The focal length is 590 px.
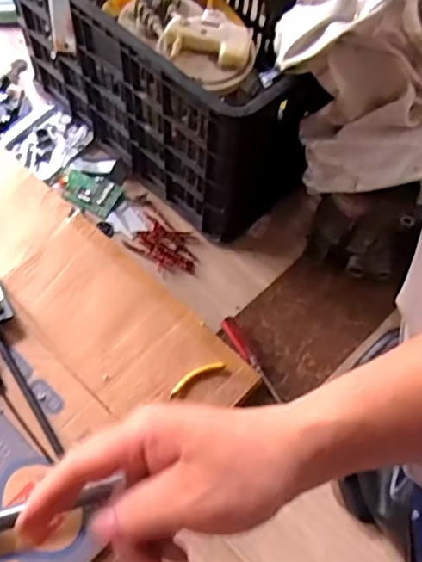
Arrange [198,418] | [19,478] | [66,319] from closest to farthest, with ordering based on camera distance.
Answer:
[198,418]
[19,478]
[66,319]

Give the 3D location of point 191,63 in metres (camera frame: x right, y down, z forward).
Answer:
(-0.024, -0.261, 0.709)

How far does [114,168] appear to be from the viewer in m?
0.941

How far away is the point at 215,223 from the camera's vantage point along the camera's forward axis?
2.815ft

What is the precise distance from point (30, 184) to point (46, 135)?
11.5 cm

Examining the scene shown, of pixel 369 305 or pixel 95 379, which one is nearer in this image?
pixel 95 379

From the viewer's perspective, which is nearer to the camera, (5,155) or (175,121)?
(175,121)

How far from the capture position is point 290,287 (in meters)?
0.870

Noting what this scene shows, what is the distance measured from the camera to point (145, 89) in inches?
30.08

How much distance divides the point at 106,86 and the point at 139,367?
1.331ft

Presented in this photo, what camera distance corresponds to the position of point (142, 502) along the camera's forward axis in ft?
0.909

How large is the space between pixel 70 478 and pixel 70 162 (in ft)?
2.442

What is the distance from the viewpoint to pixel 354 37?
25.75 inches

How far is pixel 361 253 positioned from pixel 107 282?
0.362m

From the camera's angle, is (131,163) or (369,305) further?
(131,163)

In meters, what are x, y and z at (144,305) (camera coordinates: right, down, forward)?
(-0.093, 0.035, 0.809)

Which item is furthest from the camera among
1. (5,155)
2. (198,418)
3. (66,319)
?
(5,155)

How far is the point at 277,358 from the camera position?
82.7cm

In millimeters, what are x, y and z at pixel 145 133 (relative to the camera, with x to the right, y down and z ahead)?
(-95, -213, 848)

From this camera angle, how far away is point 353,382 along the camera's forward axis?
1.025ft

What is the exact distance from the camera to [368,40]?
0.671 m

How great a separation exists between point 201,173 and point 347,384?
532 millimetres

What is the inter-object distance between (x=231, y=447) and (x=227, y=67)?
55.1cm
